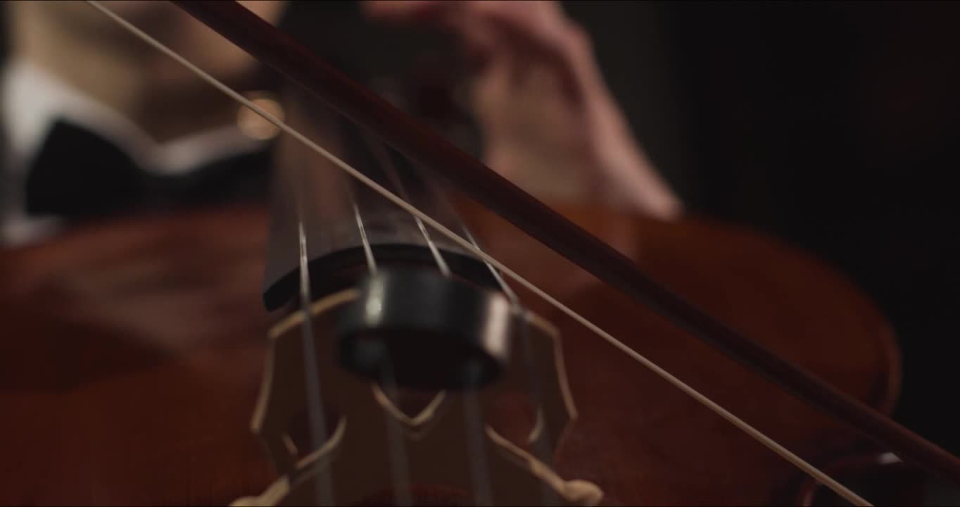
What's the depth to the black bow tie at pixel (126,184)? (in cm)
about 59.9 cm

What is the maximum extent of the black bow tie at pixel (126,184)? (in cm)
about 10.7 cm

